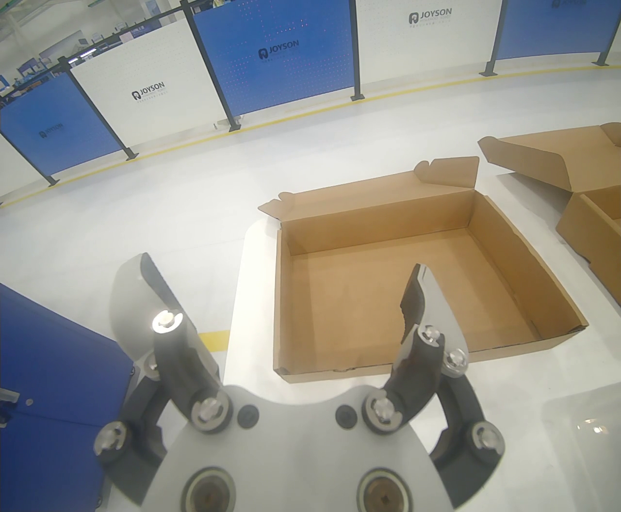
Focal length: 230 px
What is the depth value of the spot at pixel (x=352, y=227)?
0.39 meters
Identify the one closer to the camera: the spot at pixel (x=432, y=238) or the spot at pixel (x=76, y=306).
The spot at pixel (x=432, y=238)
in the picture how much farther away the spot at pixel (x=408, y=69) is than the spot at pixel (x=406, y=175)
1.92 meters
Tell me if the spot at pixel (x=67, y=162) is nearer to the camera than 2 meters. True or false?
False
